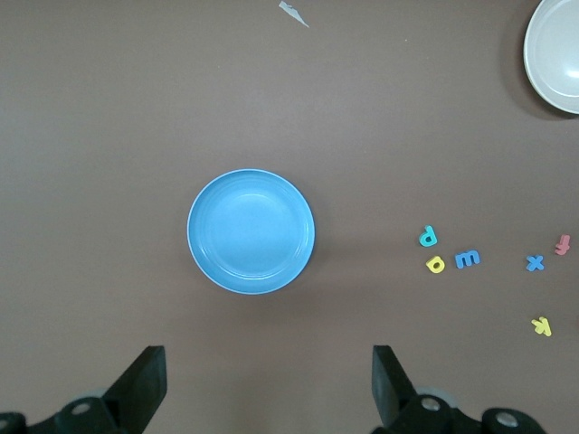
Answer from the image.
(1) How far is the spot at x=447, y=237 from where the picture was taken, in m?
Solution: 0.565 m.
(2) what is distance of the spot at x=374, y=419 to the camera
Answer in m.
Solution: 0.611 m.
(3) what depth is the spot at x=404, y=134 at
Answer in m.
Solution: 0.542 m.
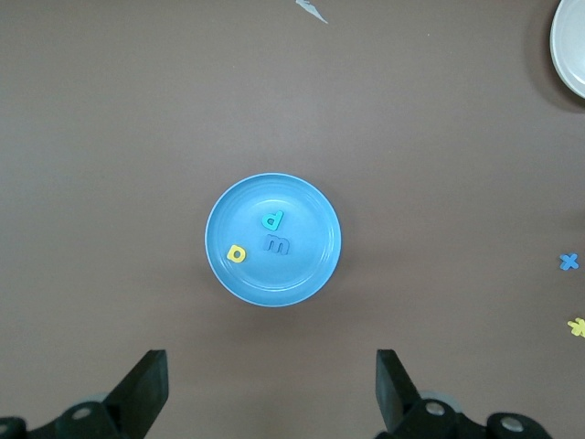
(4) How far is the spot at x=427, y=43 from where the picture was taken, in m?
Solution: 0.510 m.
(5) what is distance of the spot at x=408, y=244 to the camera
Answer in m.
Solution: 0.545 m.
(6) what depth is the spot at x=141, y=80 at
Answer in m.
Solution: 0.509 m.
